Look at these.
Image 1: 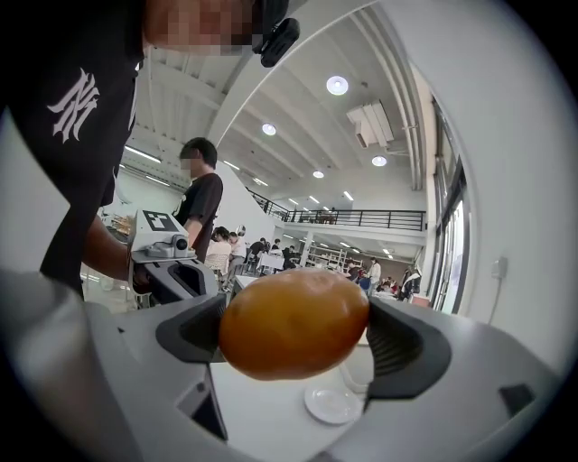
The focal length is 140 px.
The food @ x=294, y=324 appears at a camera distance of 0.2 ft.
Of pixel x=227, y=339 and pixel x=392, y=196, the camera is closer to pixel x=227, y=339.
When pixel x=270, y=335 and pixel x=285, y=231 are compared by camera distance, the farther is pixel x=285, y=231.
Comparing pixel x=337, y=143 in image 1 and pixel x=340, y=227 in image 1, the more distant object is pixel x=340, y=227 in image 1.
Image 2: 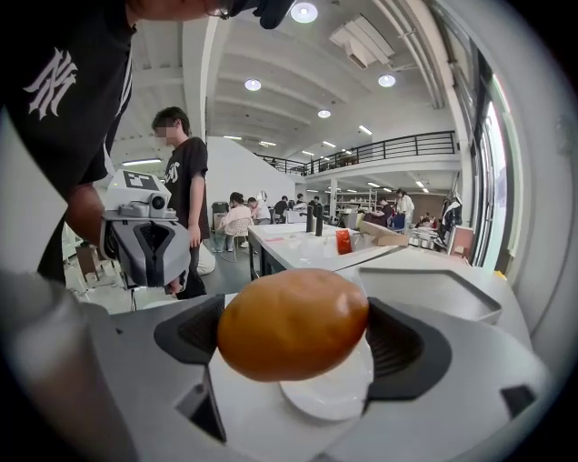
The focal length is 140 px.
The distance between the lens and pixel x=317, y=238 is 2.6 ft.
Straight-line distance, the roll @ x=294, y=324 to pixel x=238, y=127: 26.4 ft.
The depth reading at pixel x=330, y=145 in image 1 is 16.2 ft.
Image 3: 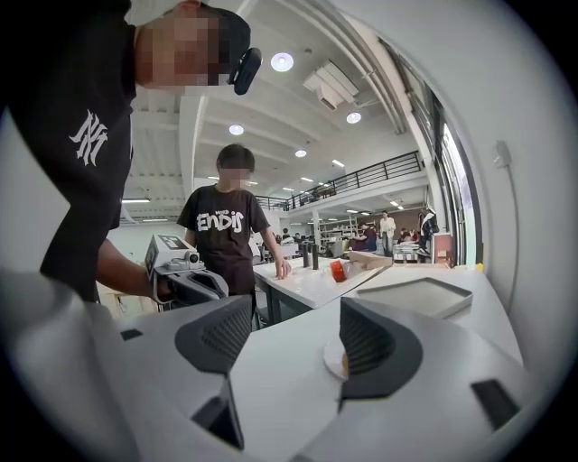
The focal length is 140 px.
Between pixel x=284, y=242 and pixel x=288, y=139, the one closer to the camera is pixel x=284, y=242.
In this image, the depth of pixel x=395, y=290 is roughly 1.5 ft.
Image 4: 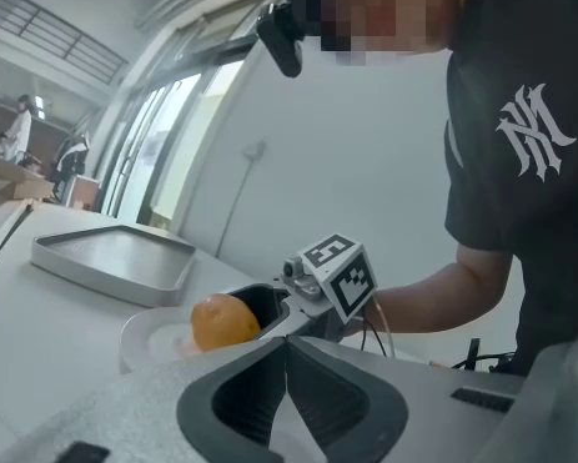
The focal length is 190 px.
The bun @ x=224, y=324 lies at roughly 0.5 ft from the camera.
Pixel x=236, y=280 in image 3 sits 2.7 ft from the camera.
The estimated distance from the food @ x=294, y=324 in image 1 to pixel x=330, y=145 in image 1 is 20.5 ft.
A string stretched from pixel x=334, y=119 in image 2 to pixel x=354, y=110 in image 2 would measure 3.2 ft.
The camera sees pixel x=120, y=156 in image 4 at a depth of 5.9 ft.
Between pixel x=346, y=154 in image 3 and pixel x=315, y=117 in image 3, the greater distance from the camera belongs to pixel x=346, y=154 in image 3.
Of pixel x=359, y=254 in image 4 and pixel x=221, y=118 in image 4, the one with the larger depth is pixel x=221, y=118 in image 4.
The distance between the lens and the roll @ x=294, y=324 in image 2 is 0.2 ft.
